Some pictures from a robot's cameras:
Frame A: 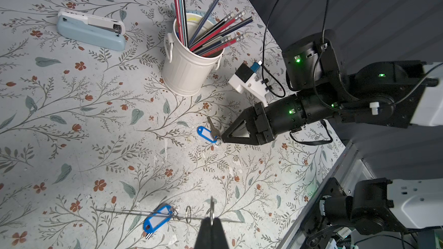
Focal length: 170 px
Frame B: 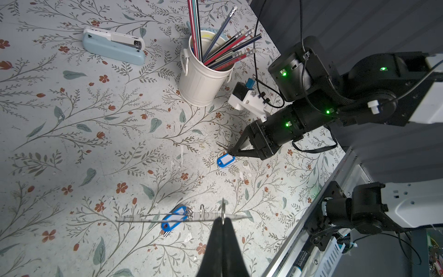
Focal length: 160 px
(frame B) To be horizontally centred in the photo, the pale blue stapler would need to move right.
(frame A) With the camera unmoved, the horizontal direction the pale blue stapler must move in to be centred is right.
